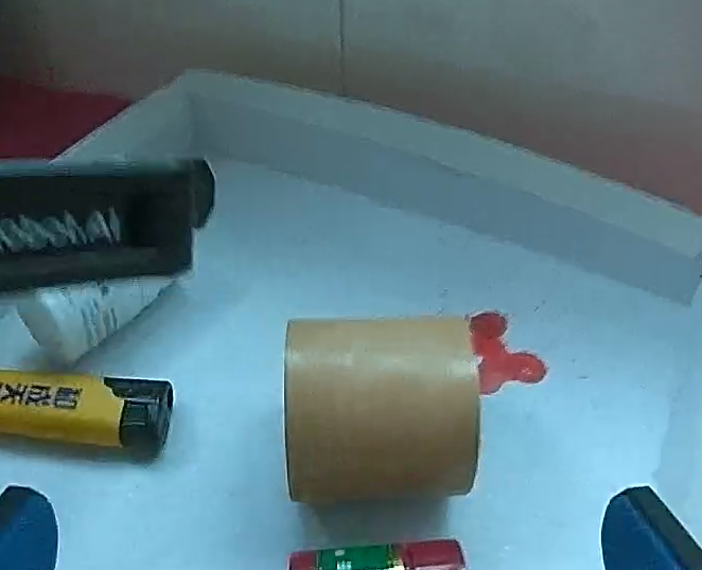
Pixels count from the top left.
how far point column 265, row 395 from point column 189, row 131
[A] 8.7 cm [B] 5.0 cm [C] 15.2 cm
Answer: C
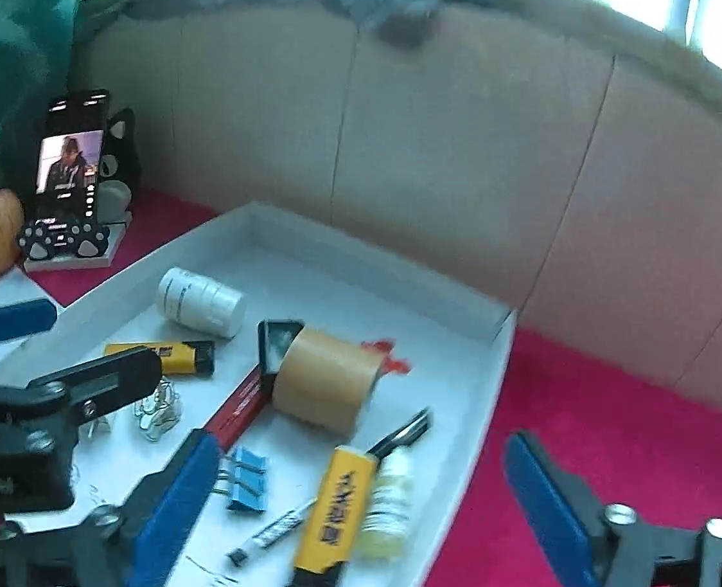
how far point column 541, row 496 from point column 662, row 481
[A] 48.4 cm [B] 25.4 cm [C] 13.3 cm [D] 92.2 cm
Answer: B
